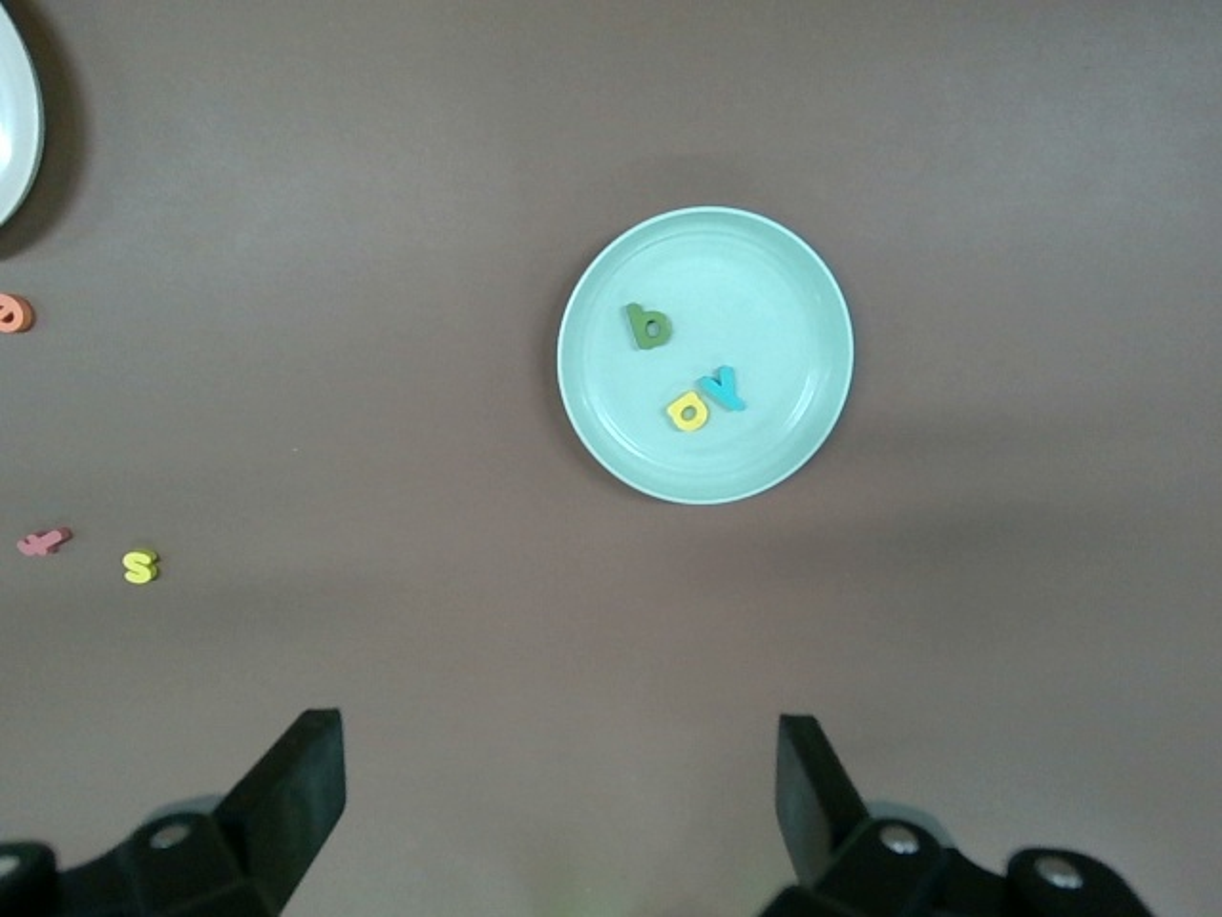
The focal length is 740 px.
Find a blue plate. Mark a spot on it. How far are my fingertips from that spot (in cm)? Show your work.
Where the fingertips would meet: at (567, 730), depth ≈ 16.4 cm
Blue plate: at (749, 300), depth ≈ 50.4 cm
Ahead = object depth − fingertip depth = 50.4 − 16.4 = 34.0 cm
Right of the fingertips ≈ 10.2 cm
Down from the fingertips ≈ -16.9 cm
Straight-line distance = √(ahead² + right² + down²) = √(34.0² + 10.2² + (-16.9)²) = 39.3 cm
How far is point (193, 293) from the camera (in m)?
0.502
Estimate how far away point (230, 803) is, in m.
0.115
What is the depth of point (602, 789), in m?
0.600
